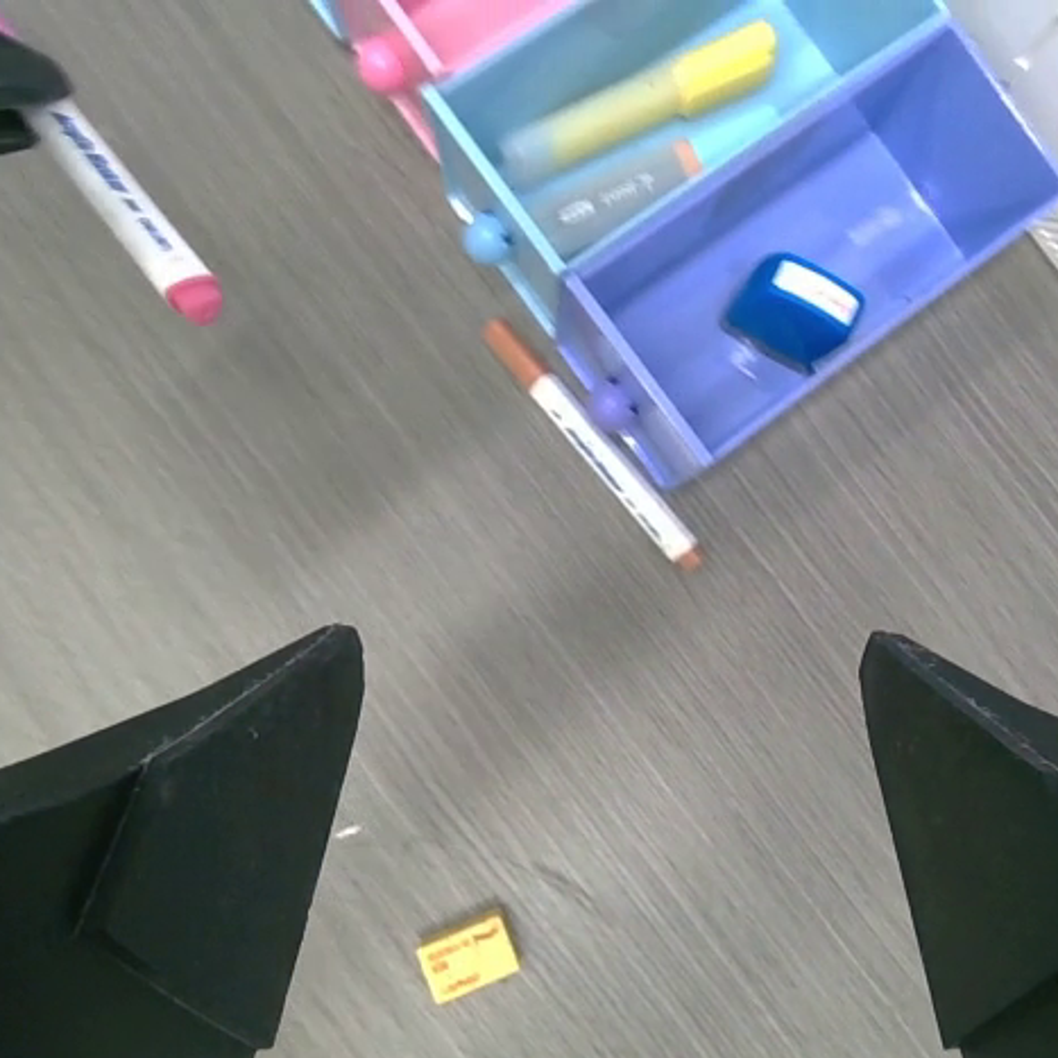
Question: whats closer to the camera the pink bin at (411, 44) or the purple-blue bin at (909, 175)
Answer: The pink bin.

Question: i need the depth for the yellow highlighter
[inches]
Answer: 13.4 inches.

Question: Estimate, in the real 3D scene, the distance from the purple-blue bin at (909, 175) to the pink bin at (411, 44). [inches]
Answer: 8.2 inches.

